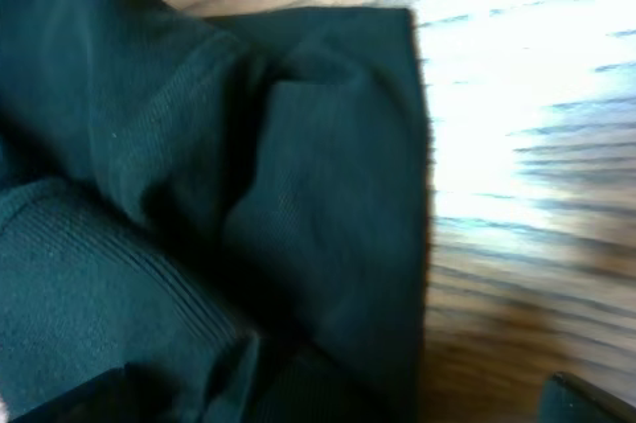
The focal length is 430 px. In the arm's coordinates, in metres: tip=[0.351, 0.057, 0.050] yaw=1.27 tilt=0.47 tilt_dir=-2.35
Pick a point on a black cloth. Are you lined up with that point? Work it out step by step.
Black cloth: pixel (172, 157)
Where the gripper would land: (403, 309)
Error right in the picture ≈ -0.068 m
Error up in the picture ≈ 0.049 m
Picture right, in the arm's axes = (cos(yaw), sin(yaw)) = (cos(1.27), sin(1.27)) = (0.296, 0.955)
Picture up, in the arm's axes = (-sin(yaw), cos(yaw)) = (-0.955, 0.296)
Move = error right × picture right + error up × picture up = -0.068 × (0.296, 0.955) + 0.049 × (-0.955, 0.296) = (-0.067, -0.050) m
Goal = tip + move = (0.351, 0.057) + (-0.067, -0.050) = (0.284, 0.007) m
Length of the move = √((-0.067)² + (-0.050)²) = 0.084 m
Lined up (within 0.02 m)? 0.084 ≥ 0.02, so no
